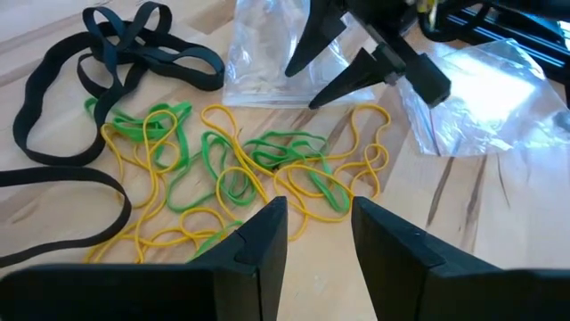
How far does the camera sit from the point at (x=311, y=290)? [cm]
I'd say 20.0cm.
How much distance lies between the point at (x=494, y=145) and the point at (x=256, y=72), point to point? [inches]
Close to 11.1in.
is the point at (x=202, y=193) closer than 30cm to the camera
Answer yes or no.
yes
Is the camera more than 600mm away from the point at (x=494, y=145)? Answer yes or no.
no
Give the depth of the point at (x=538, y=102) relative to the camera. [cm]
About 36.8cm.
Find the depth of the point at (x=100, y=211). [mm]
206mm from the camera.
